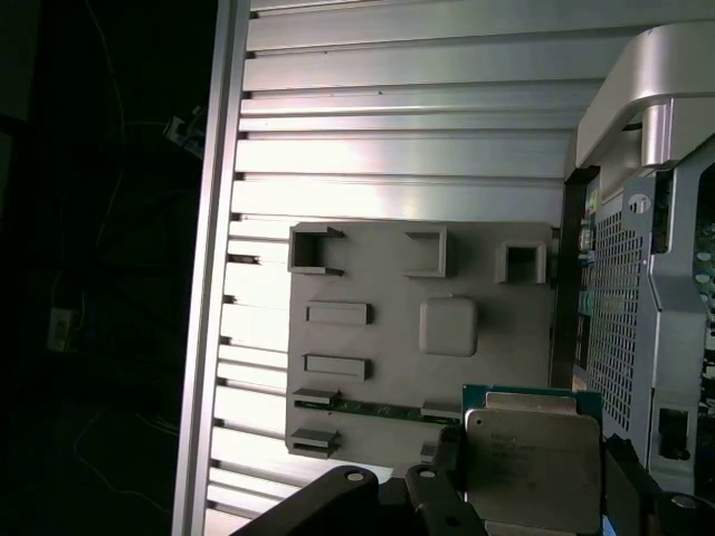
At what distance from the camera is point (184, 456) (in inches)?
14.55

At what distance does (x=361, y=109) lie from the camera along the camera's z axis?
1.149 feet

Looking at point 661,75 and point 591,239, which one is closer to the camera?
point 661,75

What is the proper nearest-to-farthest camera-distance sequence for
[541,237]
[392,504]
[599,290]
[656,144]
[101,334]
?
[392,504] < [656,144] < [599,290] < [541,237] < [101,334]

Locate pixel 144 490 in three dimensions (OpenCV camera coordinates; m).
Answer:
(-0.668, 0.678, 1.388)

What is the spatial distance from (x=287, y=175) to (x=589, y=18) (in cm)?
24.8

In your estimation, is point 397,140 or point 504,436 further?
point 397,140

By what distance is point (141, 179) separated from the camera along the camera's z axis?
1.44 meters

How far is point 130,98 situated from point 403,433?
1.53 meters

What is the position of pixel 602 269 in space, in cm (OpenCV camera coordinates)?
(13.9, -0.4, 24.7)

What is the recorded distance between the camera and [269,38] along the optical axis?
371mm

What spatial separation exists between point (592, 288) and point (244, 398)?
272mm

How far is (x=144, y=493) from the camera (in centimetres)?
138.8

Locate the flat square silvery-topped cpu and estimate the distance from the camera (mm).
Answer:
(535, 470), 146 mm

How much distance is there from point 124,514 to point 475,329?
1.61m

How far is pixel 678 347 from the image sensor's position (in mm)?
169

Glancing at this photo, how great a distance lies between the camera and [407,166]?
33.9cm

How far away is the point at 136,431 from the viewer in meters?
1.40
